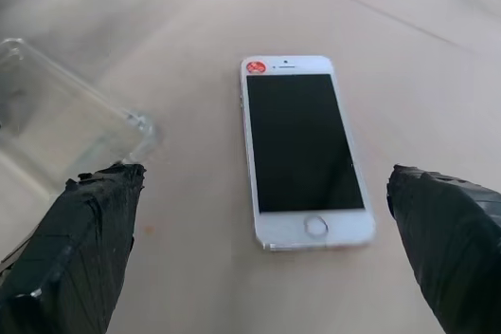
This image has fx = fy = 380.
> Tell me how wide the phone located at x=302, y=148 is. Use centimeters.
Best guess: 5.5 cm.
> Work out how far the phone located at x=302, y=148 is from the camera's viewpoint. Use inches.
It's about 7.5 in away.
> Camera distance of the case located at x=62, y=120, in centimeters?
The depth is 20.4 cm.
